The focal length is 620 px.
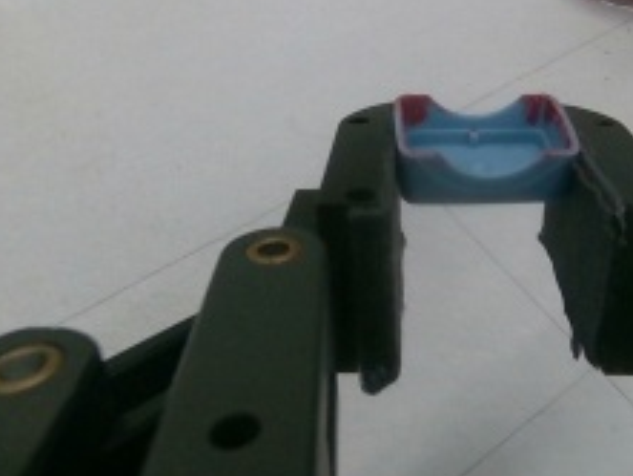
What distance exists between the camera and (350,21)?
23.9 cm

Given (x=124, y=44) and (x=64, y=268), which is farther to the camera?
(x=124, y=44)

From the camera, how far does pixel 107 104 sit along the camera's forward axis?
225 millimetres

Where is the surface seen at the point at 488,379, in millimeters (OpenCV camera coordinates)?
(44, 36, 153)

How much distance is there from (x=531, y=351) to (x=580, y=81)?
10.7 cm

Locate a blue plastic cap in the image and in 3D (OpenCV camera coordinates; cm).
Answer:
(488, 153), at (2.3, -1.1, 7.9)

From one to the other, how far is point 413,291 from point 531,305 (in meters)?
0.03

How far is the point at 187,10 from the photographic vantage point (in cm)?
25.2

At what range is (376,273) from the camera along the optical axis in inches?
2.93

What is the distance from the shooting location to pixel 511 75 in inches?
8.38

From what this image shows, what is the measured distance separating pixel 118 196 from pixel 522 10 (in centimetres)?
16.2

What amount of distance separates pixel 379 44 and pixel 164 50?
0.08m

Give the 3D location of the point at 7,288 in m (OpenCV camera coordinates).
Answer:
(-0.082, 0.013, 0.187)

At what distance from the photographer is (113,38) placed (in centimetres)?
24.5

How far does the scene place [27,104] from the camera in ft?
0.75

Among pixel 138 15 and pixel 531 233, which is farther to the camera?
pixel 138 15

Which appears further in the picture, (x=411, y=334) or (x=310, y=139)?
(x=310, y=139)

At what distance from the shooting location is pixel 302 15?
9.60 inches
